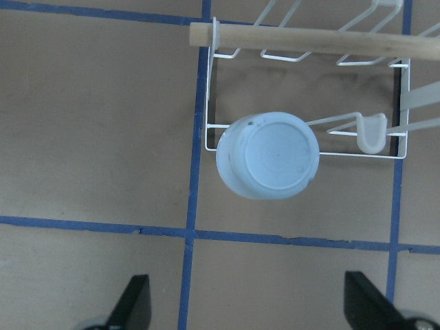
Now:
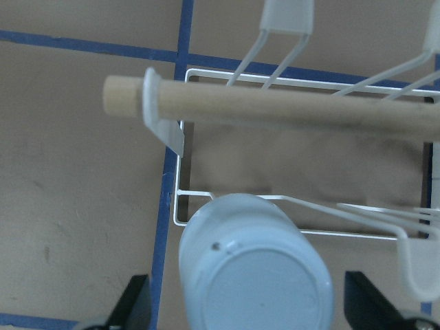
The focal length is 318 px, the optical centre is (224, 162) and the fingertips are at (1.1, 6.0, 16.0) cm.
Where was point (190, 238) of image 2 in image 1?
[231, 129]
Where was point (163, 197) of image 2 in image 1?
[196, 131]
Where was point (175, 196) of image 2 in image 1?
[205, 129]
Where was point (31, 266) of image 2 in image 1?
[99, 185]
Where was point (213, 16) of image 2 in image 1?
out of view
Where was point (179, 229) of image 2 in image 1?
[208, 154]
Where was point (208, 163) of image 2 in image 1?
[229, 104]
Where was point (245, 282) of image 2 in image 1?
[268, 141]
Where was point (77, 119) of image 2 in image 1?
[127, 73]
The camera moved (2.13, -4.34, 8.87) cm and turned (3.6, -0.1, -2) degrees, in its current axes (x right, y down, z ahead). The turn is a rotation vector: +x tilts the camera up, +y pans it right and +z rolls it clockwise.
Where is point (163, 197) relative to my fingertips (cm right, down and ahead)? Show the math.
Same point in image 1: (196, 131)
Lens distortion: small
With the camera's turn undone = (196, 131) rotated by (-3.6, 0.1, 2) degrees = (197, 150)
Parallax in y = 150 - 197 = -47 px
Pixels from centre = 150 - 162 = -12 px
Depth = (focal length * move down - pixels from centre * move ahead) / parallax = (318 * (-4.34) - (-12) * 8.87) / (-47) = (-1380.12 - (-106.44)) / (-47) = -1273.68 / (-47) = 27.1 cm
Right of the camera = (x - centre x) * depth / focal length = (163 - 224) * 27.1 / 318 = -5.2 cm
Down from the camera = (y - centre y) * depth / focal length = (197 - 162) * 27.1 / 318 = 3.0 cm
Offset = (right, down, depth) - fingertips = (-5.2, 3.0, 27.1) - (1.1, 6.0, 16.0) = (-6.3, -3.0, 11.1) cm
If I closed now, would that point be between the fingertips? no
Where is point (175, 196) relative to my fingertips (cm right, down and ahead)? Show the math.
Same point in image 1: (205, 129)
Lens distortion: small
With the camera's turn undone = (205, 129) rotated by (-3.6, 0.1, 2) degrees = (206, 148)
Parallax in y = 148 - 196 = -48 px
Pixels from centre = 148 - 162 = -14 px
Depth = (focal length * move down - pixels from centre * move ahead) / parallax = (318 * (-4.34) - (-14) * 8.87) / (-48) = (-1380.12 - (-124.18)) / (-48) = -1255.94 / (-48) = 26.2 cm
Right of the camera = (x - centre x) * depth / focal length = (175 - 224) * 26.2 / 318 = -4.0 cm
Down from the camera = (y - centre y) * depth / focal length = (196 - 162) * 26.2 / 318 = 2.8 cm
Offset = (right, down, depth) - fingertips = (-4.0, 2.8, 26.2) - (1.1, 6.0, 16.0) = (-5.1, -3.2, 10.2) cm
If I closed now, would that point be between the fingertips? no
